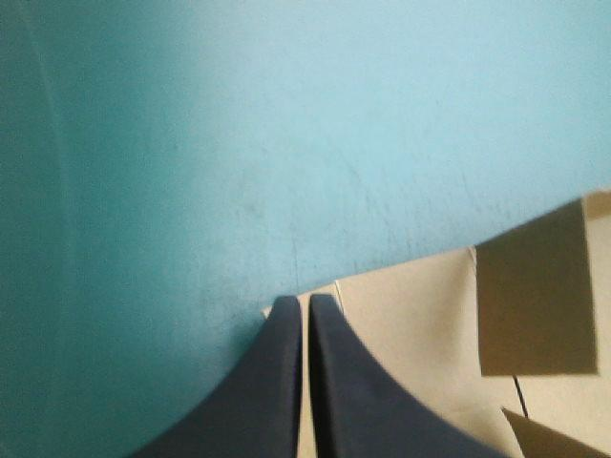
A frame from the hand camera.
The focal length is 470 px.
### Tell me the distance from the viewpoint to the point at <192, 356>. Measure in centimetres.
approximately 31.6 cm

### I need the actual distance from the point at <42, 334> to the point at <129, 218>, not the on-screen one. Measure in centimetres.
approximately 8.9 cm

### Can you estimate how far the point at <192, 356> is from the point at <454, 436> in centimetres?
approximately 28.0 cm

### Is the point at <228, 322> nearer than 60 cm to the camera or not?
yes

